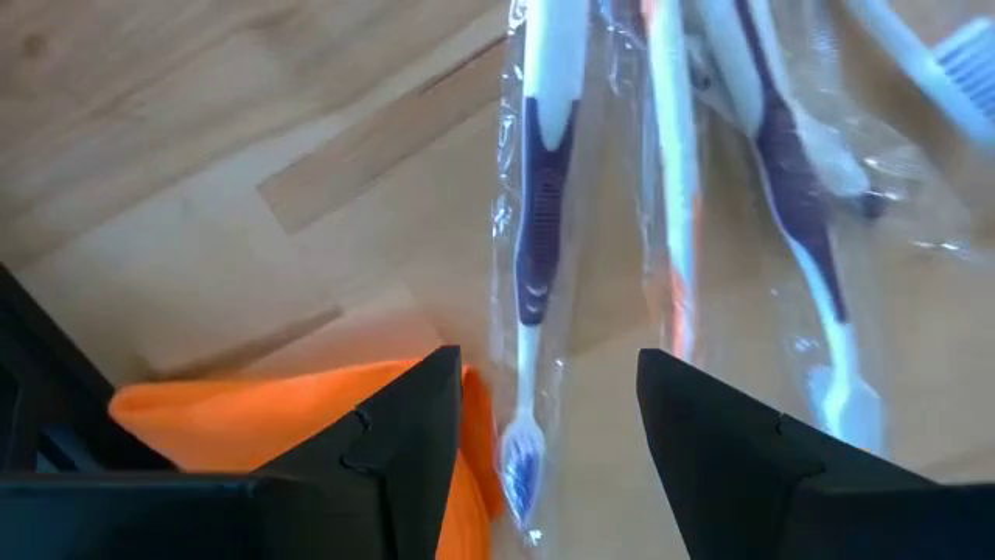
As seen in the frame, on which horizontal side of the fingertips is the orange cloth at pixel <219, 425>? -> left
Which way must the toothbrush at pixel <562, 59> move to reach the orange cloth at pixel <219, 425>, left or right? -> left
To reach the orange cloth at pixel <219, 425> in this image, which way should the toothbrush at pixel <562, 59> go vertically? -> down
